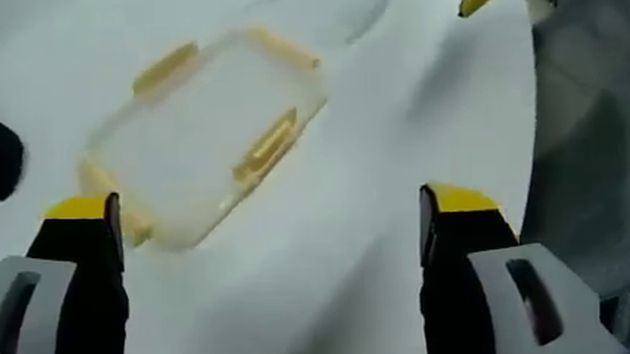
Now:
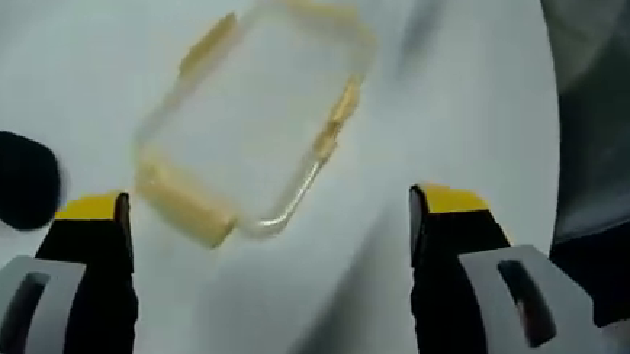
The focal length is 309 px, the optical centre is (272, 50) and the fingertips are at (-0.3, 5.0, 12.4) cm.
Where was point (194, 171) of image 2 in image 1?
[129, 179]
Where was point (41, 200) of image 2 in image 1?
[3, 177]
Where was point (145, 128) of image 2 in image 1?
[99, 133]
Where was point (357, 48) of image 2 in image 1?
[311, 89]
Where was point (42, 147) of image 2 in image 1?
[14, 134]
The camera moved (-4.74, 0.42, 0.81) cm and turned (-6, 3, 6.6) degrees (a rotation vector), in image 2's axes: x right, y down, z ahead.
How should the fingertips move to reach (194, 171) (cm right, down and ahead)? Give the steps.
Same point in image 1: (129, 179)
Lens distortion: too large to triangulate
Depth by eye ≈ 17.3 cm
Right of the camera ≈ -4.7 cm
Down from the camera ≈ 7.4 cm
From the fingertips = (right, down, depth) − fingertips = (-4.7, 7.4, 17.3) − (-0.3, 5.0, 12.4) = (-4.4, 2.4, 4.9) cm
If I closed now, would that point be between the fingertips? no
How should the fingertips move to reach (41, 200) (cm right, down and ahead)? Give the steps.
Same point in image 1: (3, 177)
Lens distortion: too large to triangulate
Depth by eye ≈ 13.4 cm
Right of the camera ≈ -14.3 cm
Down from the camera ≈ 9.3 cm
From the fingertips = (right, down, depth) − fingertips = (-14.3, 9.3, 13.4) − (-0.3, 5.0, 12.4) = (-14.0, 4.3, 1.0) cm
If I closed now, would that point be between the fingertips? no
